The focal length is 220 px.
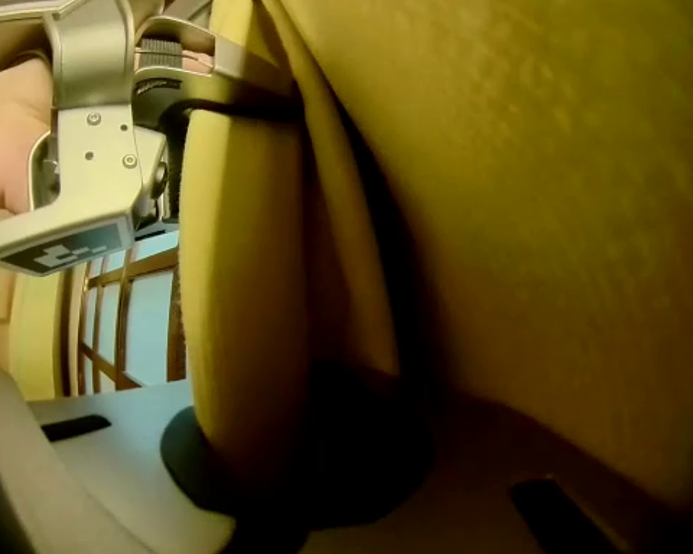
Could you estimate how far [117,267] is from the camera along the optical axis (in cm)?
40.2

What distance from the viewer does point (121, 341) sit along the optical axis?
0.339 metres

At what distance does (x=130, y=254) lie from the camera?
0.377 metres

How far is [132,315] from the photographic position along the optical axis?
336mm
